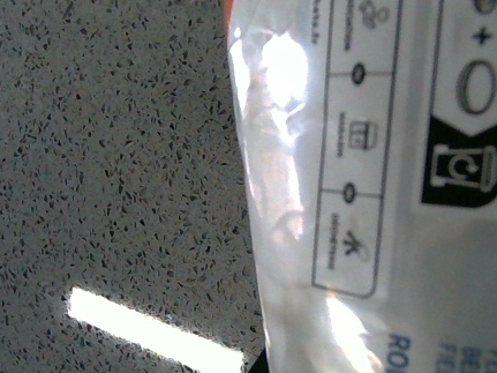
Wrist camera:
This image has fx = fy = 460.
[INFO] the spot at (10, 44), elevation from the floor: 0 millimetres
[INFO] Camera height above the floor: 133 millimetres
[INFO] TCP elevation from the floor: 37 millimetres
